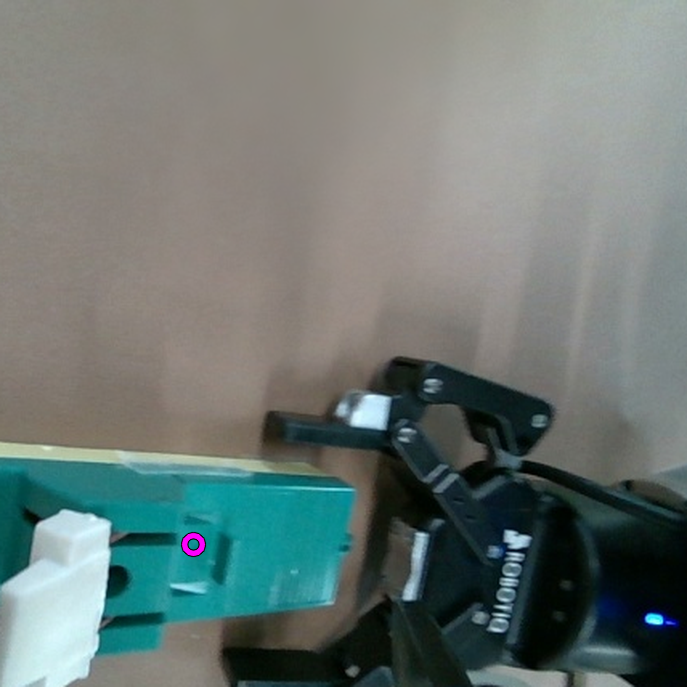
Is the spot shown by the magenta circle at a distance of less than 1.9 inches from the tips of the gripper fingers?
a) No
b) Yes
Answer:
b
